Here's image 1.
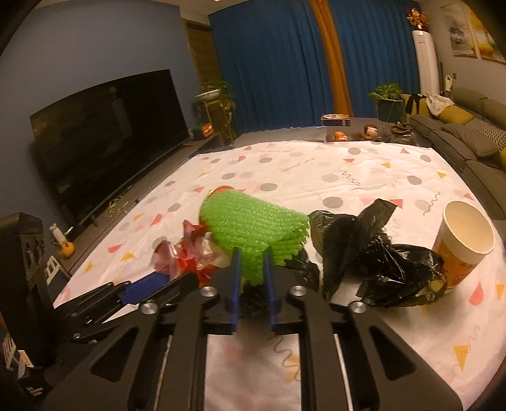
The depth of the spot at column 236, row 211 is 0.17 metres.
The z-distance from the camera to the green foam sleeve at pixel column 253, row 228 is 0.14 metres.
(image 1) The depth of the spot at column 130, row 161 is 1.34 metres.
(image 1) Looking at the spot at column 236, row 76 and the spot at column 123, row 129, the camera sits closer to the spot at column 123, row 129.
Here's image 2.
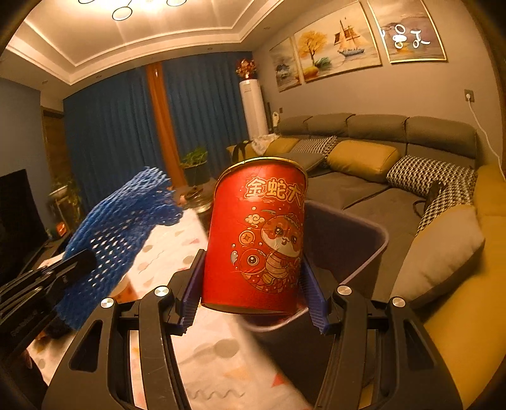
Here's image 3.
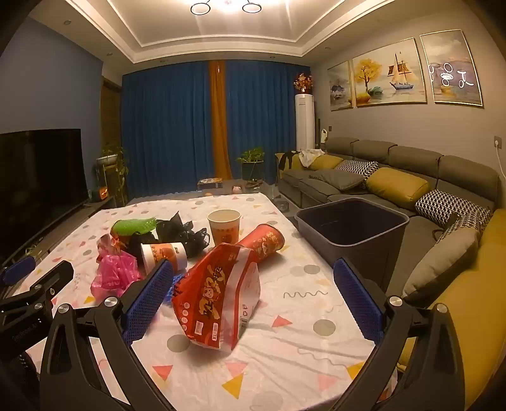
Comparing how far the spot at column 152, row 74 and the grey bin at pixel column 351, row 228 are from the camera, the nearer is the grey bin at pixel column 351, row 228.
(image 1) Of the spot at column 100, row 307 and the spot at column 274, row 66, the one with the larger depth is the spot at column 274, row 66.
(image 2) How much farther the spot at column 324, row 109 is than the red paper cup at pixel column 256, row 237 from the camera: 2.01 metres.
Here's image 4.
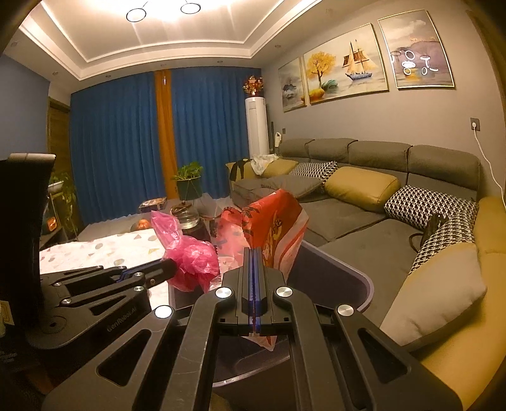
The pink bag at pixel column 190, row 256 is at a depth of 0.17 metres.
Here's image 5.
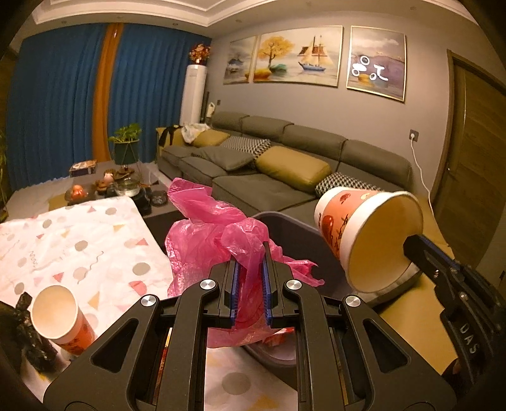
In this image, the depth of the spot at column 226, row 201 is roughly 1.42 metres.
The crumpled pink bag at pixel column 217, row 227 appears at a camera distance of 0.12 metres.
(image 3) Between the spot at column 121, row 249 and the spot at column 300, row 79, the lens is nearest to the spot at column 121, row 249.
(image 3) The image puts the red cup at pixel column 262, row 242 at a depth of 0.36 metres.
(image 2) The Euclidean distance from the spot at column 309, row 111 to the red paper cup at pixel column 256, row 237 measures 2.74 metres.
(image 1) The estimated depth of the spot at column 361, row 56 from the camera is 1.90 metres.
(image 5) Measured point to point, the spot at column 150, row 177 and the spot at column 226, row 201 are 0.61 metres apart.
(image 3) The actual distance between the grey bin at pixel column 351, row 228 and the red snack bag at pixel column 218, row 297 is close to 0.48 metres.
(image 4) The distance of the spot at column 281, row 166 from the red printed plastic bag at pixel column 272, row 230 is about 2.34 metres.
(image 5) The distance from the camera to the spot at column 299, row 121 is 1.96 metres.
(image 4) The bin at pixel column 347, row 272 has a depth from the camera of 0.22 metres.
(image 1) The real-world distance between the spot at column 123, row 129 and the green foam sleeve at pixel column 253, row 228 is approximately 1.61 metres.
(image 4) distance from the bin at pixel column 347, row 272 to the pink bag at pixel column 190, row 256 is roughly 0.19 metres
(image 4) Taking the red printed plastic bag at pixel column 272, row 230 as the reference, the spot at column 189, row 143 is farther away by 2.90 metres.
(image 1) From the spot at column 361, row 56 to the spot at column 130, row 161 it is 3.28 metres.
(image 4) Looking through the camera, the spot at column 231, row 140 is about 3.32 metres away.
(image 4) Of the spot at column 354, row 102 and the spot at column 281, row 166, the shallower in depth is the spot at column 354, row 102.
